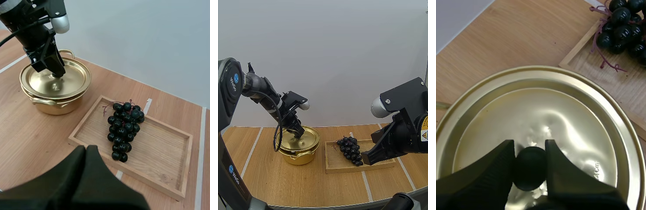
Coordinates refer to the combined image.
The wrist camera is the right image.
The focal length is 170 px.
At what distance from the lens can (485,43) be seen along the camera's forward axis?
0.245m

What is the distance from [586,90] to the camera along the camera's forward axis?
0.488 ft

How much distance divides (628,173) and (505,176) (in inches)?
3.84

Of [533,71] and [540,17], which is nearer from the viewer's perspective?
[533,71]

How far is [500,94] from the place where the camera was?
0.151m

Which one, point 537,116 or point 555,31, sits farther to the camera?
point 555,31

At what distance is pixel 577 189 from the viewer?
0.185 feet

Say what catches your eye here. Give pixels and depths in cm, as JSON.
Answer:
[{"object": "small black knob", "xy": [529, 172], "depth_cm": 11.4}]

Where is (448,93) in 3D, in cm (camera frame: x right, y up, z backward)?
(-12.2, 1.5, -23.0)

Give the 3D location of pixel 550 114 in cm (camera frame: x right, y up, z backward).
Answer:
(0.8, -0.8, -14.4)

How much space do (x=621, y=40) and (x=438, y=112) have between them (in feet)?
0.793

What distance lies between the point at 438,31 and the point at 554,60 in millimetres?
174

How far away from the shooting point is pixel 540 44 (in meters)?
0.243

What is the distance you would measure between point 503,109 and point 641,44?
175 millimetres

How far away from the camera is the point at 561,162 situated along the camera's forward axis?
0.282 ft

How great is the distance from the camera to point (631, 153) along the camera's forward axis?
13.5cm

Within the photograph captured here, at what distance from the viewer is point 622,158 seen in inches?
5.40
